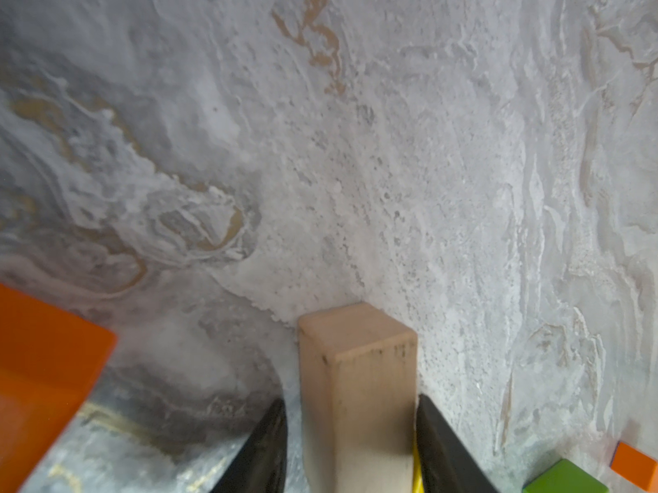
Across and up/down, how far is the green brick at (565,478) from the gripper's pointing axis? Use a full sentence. It's 6.3 inches right and 5.7 inches down in the gripper's frame.
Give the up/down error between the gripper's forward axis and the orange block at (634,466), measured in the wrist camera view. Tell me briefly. 8.4 inches down.
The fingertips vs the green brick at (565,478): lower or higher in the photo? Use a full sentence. In the photo, the fingertips appear higher than the green brick at (565,478).
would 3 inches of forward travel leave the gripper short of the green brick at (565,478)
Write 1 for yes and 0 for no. 0
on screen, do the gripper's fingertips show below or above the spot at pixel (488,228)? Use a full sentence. In the photo, the gripper's fingertips are below the spot at pixel (488,228).
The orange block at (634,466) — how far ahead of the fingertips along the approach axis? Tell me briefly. 3.6 inches more.
